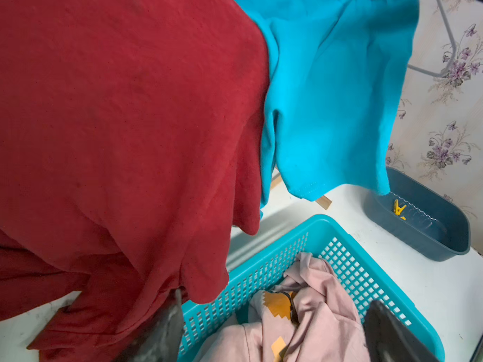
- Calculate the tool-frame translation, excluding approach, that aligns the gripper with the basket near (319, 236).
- 0.084 m to the right, then 0.201 m down
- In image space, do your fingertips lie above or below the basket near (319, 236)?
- below
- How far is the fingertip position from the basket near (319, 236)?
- 0.362 m
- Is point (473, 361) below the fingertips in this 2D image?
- yes
